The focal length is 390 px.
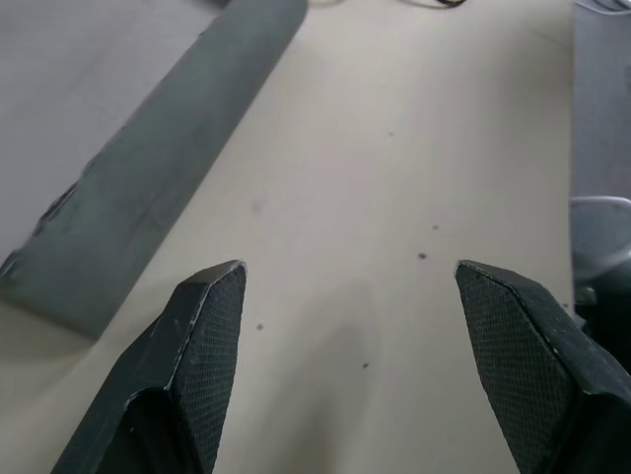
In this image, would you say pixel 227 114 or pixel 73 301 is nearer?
pixel 73 301

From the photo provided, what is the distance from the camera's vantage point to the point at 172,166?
0.116 meters

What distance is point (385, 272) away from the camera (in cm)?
13.5

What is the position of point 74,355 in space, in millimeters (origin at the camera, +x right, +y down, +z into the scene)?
(-67, 33, 108)

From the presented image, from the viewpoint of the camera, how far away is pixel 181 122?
0.385ft

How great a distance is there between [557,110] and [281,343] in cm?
18.1

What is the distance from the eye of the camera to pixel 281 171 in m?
0.148

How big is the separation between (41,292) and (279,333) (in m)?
0.062

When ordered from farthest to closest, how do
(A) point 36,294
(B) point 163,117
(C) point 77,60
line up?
1. (C) point 77,60
2. (B) point 163,117
3. (A) point 36,294

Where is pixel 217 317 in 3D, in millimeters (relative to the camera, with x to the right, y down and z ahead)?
(-20, 16, 80)

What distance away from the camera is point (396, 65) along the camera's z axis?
18.7cm

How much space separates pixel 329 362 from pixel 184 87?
0.311ft

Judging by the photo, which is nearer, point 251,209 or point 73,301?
point 73,301

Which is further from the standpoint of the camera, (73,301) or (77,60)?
(77,60)

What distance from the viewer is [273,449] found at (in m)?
0.104

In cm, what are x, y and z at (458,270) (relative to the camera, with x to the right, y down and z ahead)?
(3.9, 0.9, 10.7)

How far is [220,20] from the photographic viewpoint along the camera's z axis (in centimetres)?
13.3

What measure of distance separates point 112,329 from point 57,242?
36mm

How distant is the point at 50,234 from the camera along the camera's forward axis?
0.281 ft

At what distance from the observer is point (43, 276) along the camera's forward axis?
0.086 m

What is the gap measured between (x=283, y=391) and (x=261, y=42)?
0.122 meters

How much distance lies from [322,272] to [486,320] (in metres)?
0.058

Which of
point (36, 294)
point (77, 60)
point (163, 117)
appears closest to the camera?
point (36, 294)
